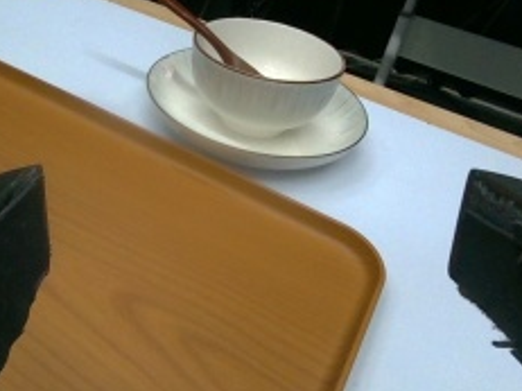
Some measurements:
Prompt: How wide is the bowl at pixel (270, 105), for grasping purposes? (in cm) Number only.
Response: 10.1

